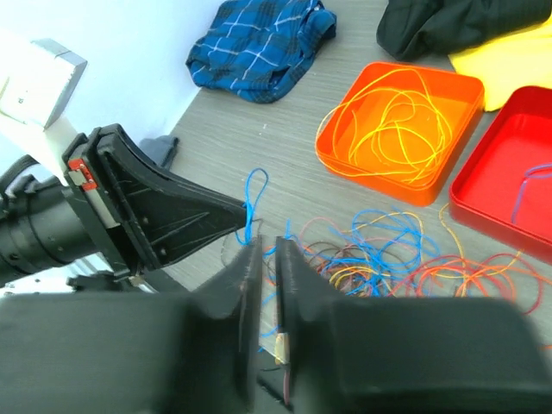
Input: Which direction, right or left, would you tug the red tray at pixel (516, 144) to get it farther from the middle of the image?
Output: right
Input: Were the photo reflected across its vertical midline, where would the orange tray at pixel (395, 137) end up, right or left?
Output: left
